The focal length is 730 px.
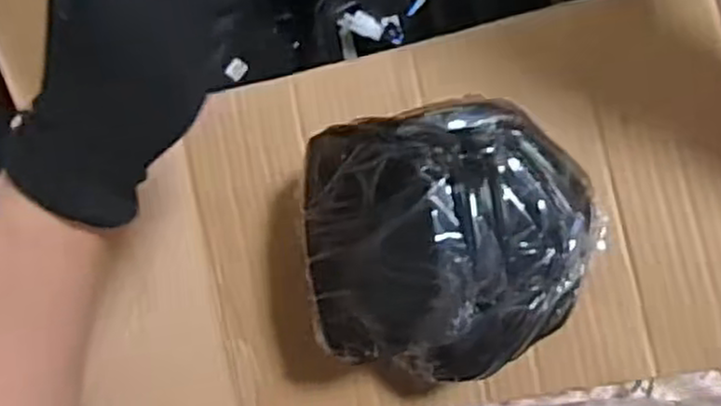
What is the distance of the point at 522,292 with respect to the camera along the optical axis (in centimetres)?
34.7

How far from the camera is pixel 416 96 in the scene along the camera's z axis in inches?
17.19

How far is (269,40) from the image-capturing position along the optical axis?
0.74 meters

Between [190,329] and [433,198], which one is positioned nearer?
[433,198]

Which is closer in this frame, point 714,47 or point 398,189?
point 398,189

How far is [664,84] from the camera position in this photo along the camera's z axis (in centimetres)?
40.3

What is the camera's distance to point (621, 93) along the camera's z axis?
16.14 inches

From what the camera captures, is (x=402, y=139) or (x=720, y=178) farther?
(x=720, y=178)

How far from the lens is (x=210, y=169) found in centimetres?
45.6

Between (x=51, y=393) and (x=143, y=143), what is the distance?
0.13m

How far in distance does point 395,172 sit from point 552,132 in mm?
120

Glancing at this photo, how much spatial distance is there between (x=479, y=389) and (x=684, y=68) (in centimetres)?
21.2

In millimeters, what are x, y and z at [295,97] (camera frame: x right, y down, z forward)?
(-40, -65, 449)

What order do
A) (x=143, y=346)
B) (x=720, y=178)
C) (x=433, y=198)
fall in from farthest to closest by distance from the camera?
(x=143, y=346) → (x=720, y=178) → (x=433, y=198)

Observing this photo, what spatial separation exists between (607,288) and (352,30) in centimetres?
38.2

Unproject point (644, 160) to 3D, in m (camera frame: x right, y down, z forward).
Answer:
(0.157, -0.024, 0.406)

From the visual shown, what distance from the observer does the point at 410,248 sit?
0.34 metres

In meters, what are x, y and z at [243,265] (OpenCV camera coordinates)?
(-0.072, 0.039, 0.453)

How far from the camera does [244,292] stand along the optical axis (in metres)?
0.45

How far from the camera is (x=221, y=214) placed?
454 mm

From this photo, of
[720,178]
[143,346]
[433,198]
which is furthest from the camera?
[143,346]

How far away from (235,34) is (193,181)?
0.32 meters

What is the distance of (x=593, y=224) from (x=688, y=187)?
0.179 ft
